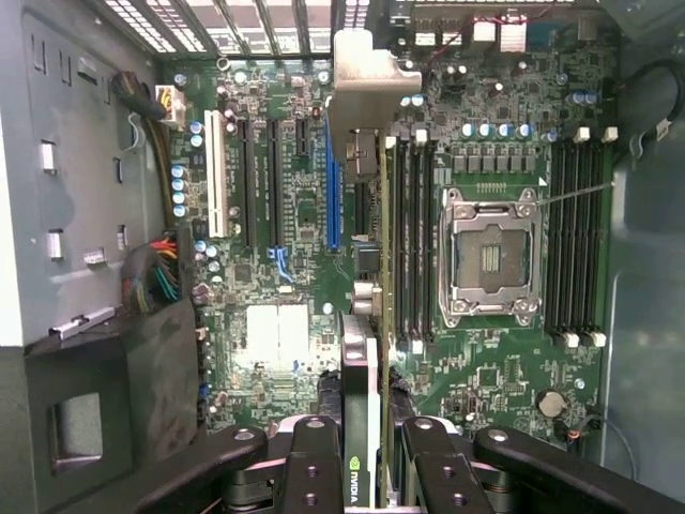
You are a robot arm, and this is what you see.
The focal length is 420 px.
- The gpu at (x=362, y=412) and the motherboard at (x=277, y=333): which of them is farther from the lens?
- The motherboard
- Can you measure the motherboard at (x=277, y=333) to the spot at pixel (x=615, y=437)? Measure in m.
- About 0.265 meters
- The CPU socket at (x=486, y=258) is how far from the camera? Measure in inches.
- About 12.2 inches
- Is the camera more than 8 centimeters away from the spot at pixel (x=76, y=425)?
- Yes
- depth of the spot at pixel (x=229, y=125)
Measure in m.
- About 0.287 meters
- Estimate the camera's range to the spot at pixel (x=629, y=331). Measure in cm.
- About 29.6 centimeters
